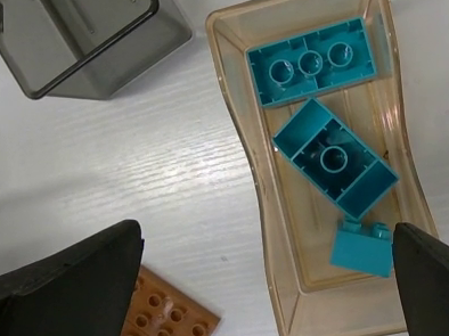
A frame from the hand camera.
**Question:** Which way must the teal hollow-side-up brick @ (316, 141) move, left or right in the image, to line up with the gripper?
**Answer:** left

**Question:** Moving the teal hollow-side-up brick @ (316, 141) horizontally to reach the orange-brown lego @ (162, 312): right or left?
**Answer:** left

